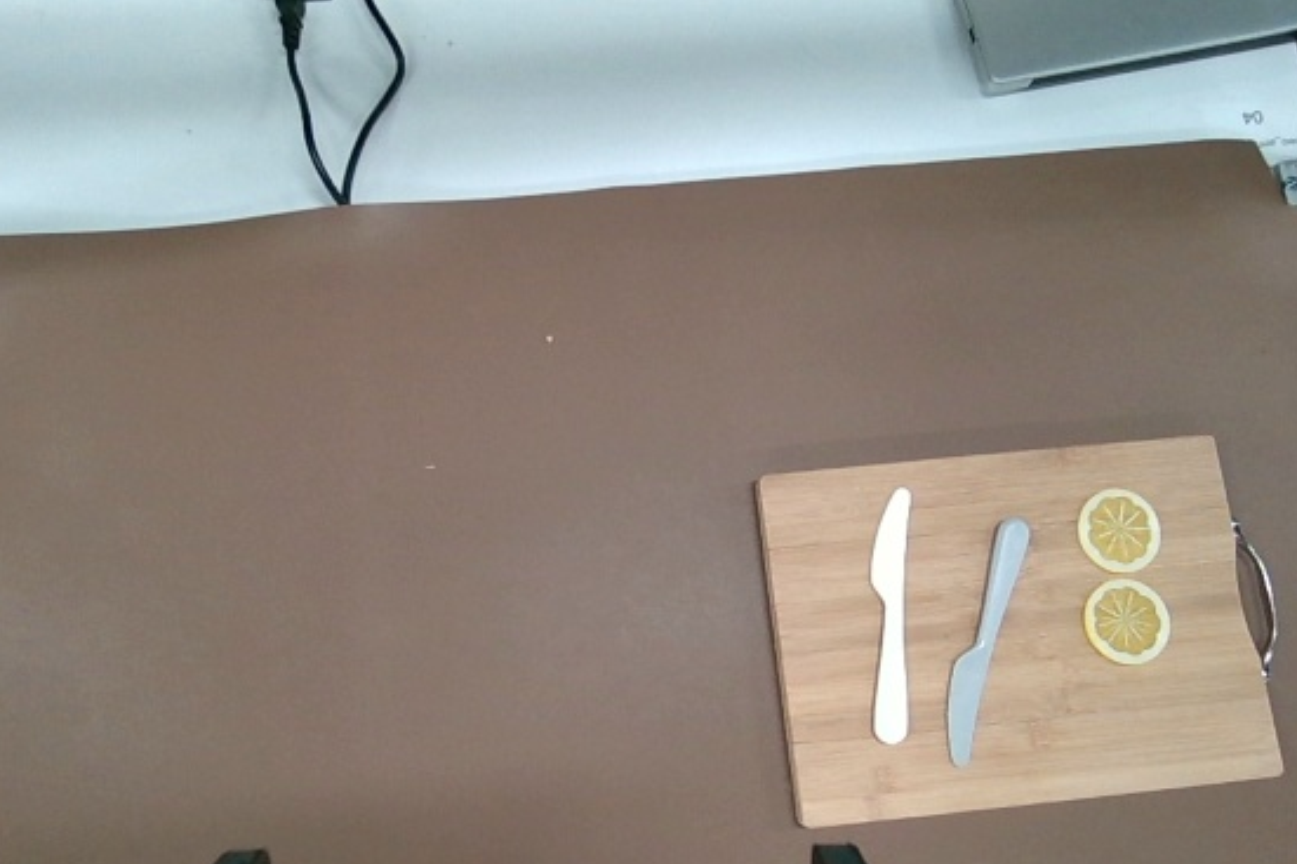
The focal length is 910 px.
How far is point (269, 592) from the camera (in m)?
0.627
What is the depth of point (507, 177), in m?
0.689
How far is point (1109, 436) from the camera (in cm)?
65.3
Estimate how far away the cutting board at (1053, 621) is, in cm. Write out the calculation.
Physical span ≈ 32.7 cm
Endpoints: (777, 653), (1240, 601)
Span in pixels = √((1240 - 777)² + (653 - 601)²) = 466 px
Distance = focal length × physical span / span in pixels = 910 × 32.7 / 466 = 63.9 cm
